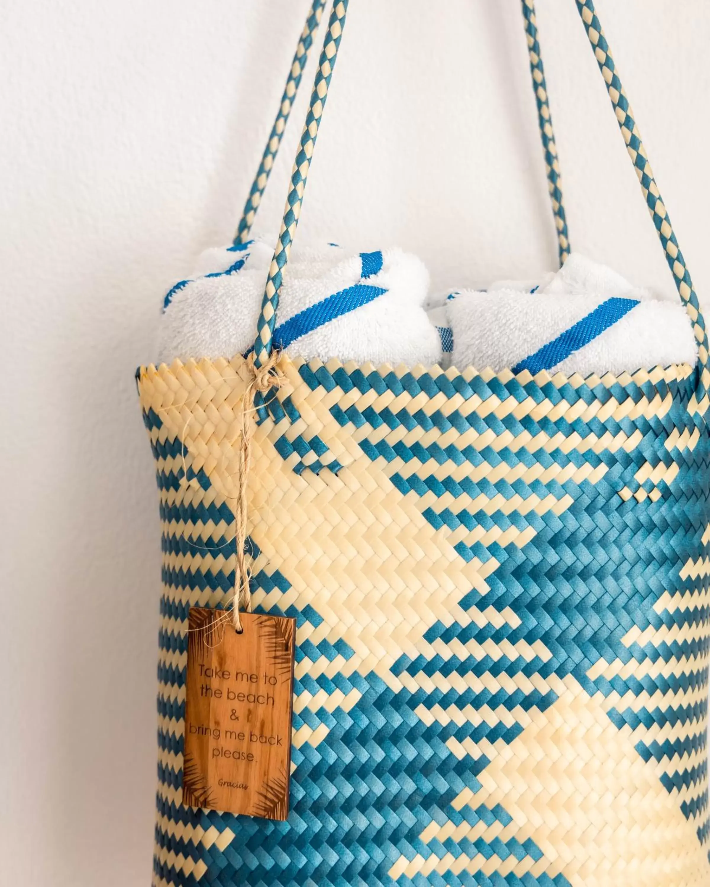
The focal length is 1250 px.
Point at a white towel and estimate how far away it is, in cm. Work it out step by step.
Pixel: (307, 305)
Opposite edges: (166, 305), (424, 310)
Apparent span = √((424 − 166)² + (310 − 305)²) = 258 px
Real span ≈ 13.2 cm
Distance = focal length × real span / apparent span = 1250 × 13.2 / 258 = 64.0 cm
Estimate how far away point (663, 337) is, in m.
0.64
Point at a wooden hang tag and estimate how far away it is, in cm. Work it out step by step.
Pixel: (238, 713)
Opposite edges: (238, 812), (241, 614)
Apparent span = √((241 − 238)² + (812 − 614)²) = 198 px
Real span ≈ 9.6 cm
Distance = focal length × real span / apparent span = 1250 × 9.6 / 198 = 60.6 cm
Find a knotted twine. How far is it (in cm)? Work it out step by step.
Pixel: (248, 429)
Opposite edges: (234, 629), (274, 349)
Apparent span = √((274 − 234)² + (629 − 349)²) = 283 px
Real span ≈ 13.8 cm
Distance = focal length × real span / apparent span = 1250 × 13.8 / 283 = 61.0 cm
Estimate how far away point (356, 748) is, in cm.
61.3
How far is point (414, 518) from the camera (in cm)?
61.8
